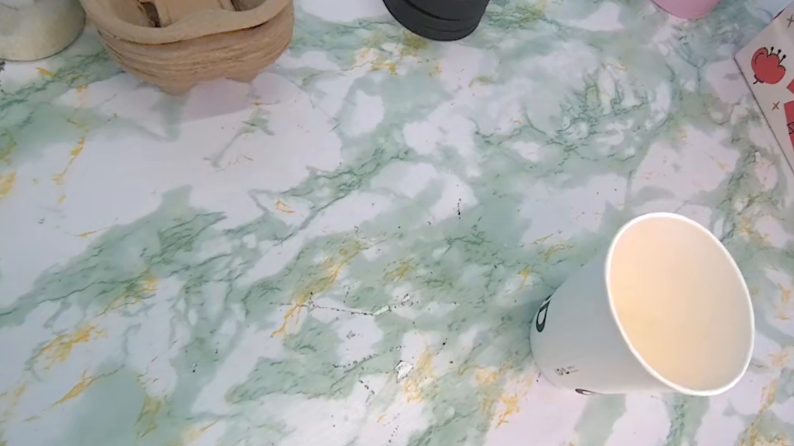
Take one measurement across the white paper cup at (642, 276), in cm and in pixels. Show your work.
Actual size ≈ 8.5 cm
Edges: (641, 390), (643, 215)
Size in the image = √((643 − 641)² + (390 − 215)²) = 175 px
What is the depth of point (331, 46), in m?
0.383
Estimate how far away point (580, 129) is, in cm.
42.9
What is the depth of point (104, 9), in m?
0.258
